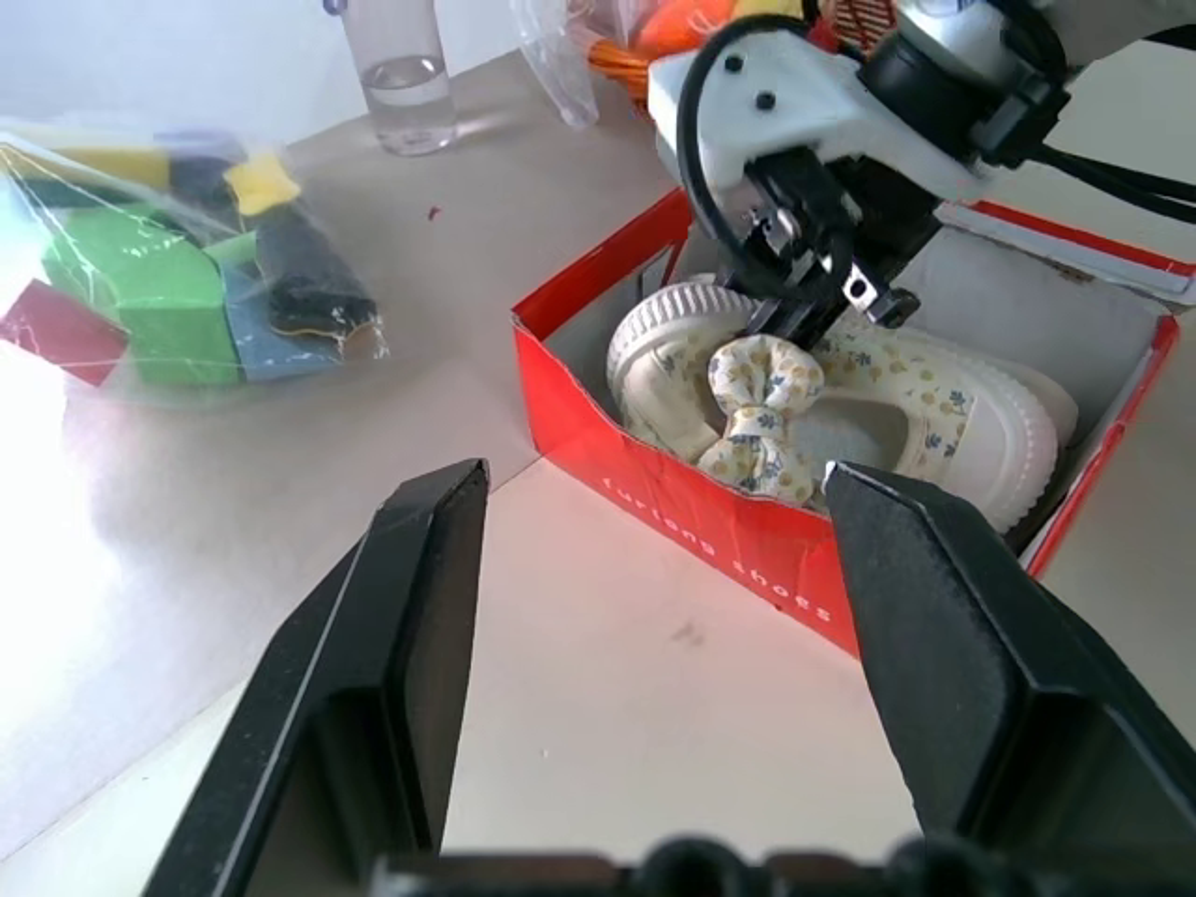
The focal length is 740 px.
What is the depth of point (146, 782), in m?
0.249
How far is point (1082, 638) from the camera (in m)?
0.064
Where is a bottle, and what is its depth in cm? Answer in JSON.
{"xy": [393, 36], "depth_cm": 47.3}
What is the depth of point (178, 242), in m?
0.364
